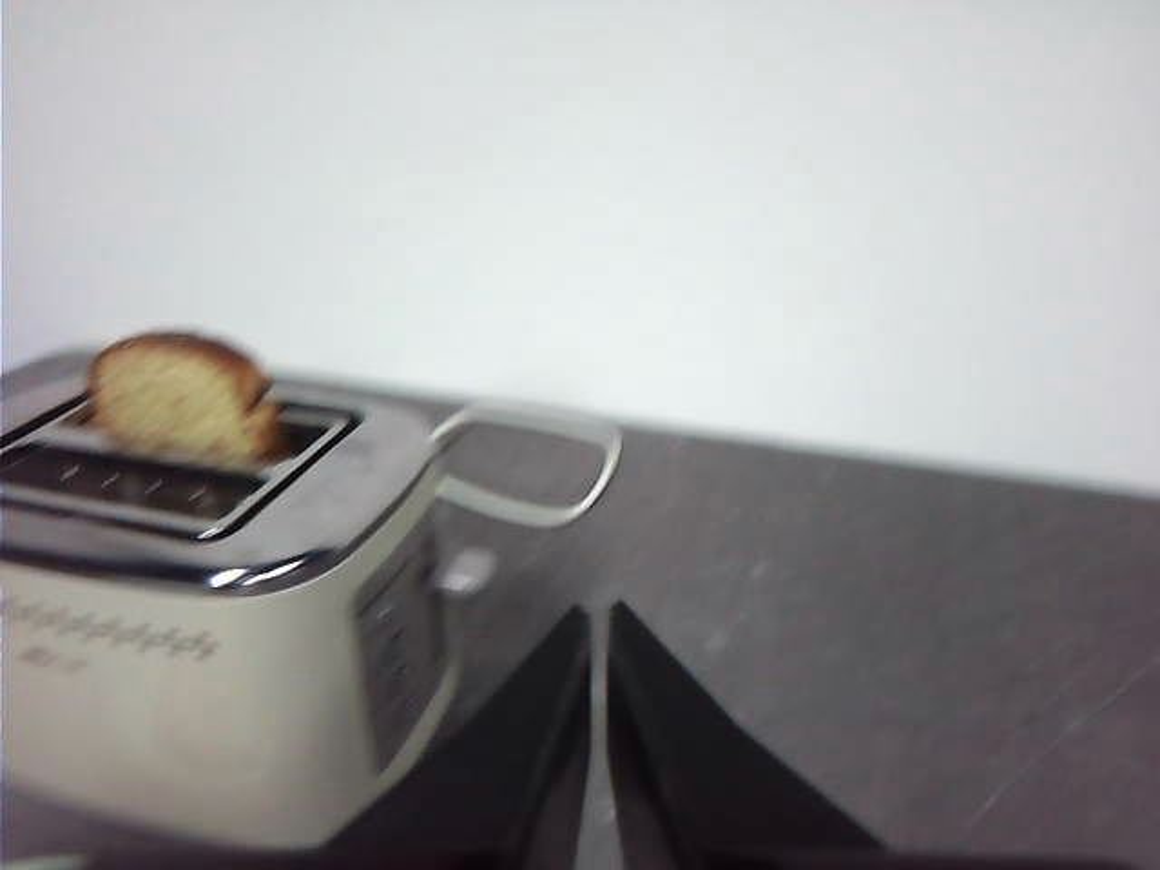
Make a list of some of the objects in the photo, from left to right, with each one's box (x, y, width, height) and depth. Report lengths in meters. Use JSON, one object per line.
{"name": "cream toaster", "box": [0, 368, 620, 480], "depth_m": 0.329}
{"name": "toasted bread slice", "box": [89, 332, 194, 130], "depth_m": 0.408}

